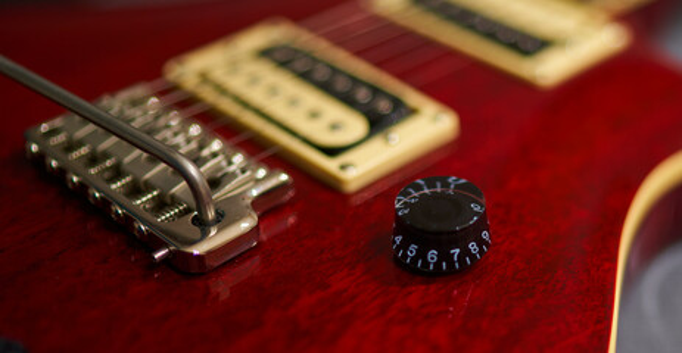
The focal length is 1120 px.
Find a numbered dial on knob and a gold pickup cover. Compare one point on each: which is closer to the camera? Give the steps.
Numbered dial on knob: pixel (441, 225), depth ≈ 27.1 cm
Gold pickup cover: pixel (315, 102), depth ≈ 33.5 cm
Comparison: 27.1 < 33.5
Closer: numbered dial on knob
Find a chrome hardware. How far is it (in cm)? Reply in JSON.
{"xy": [158, 181], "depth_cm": 29.3}
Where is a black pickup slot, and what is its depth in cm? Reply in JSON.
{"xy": [342, 87], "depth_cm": 34.3}
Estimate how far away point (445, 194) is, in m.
0.281
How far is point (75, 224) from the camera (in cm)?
29.5
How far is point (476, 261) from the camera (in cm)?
27.8
